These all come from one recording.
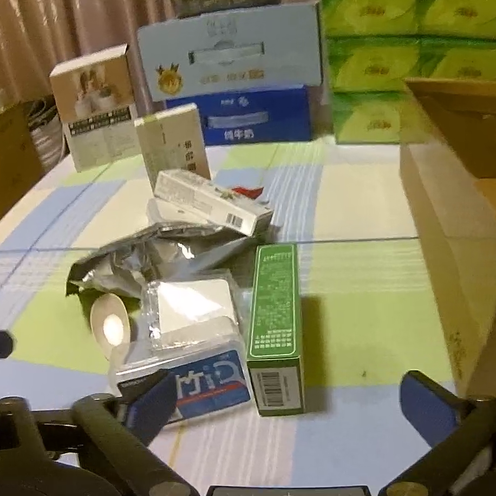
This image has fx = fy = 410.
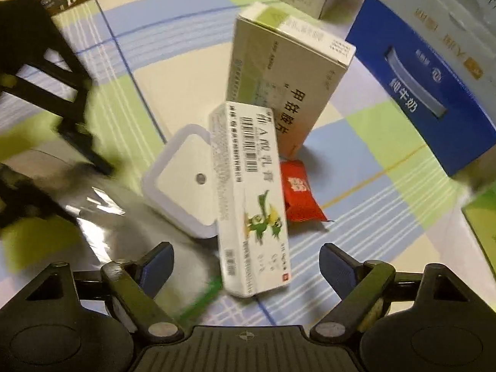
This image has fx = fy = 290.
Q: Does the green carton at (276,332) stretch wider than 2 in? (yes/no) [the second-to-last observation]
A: no
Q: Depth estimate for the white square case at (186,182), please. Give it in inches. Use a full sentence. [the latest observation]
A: The photo places the white square case at (186,182) at a depth of 7.3 in.
